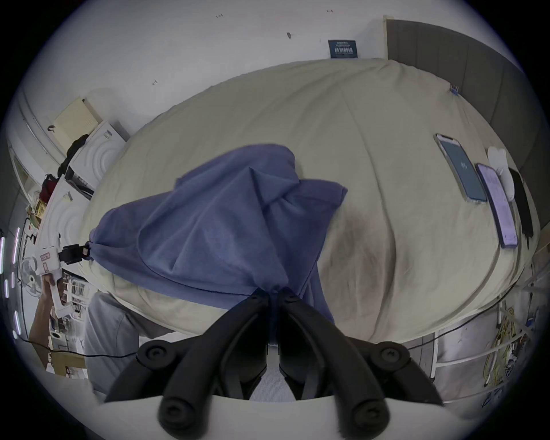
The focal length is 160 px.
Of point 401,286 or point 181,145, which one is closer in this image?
point 401,286

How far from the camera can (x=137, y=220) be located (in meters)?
0.240

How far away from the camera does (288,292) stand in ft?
0.318

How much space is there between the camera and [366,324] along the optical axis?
11.4 cm

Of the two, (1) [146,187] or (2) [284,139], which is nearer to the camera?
(2) [284,139]

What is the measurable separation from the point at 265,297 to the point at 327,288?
0.072 meters

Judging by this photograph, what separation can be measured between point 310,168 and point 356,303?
166 millimetres

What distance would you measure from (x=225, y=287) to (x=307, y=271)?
0.085 metres

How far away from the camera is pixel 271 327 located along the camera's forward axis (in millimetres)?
88

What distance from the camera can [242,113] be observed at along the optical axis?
341mm

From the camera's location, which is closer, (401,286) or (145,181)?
(401,286)

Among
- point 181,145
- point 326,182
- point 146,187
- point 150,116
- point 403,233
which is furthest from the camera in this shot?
point 150,116

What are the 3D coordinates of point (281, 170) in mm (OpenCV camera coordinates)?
(7, -57, 181)

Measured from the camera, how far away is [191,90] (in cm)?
82.4

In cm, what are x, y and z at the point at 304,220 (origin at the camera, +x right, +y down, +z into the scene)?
(3.1, 0.0, 16.6)

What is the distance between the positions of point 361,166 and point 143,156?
0.675 meters

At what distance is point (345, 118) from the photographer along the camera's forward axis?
238 millimetres

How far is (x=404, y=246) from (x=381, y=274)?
40 millimetres

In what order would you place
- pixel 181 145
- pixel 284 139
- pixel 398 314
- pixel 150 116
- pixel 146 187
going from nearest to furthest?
pixel 398 314, pixel 284 139, pixel 146 187, pixel 181 145, pixel 150 116

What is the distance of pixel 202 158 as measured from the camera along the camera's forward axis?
0.947ft

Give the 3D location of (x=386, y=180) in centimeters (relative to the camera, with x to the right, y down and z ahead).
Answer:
(13.8, -4.9, 16.9)

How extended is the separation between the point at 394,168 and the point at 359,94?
25.2 centimetres
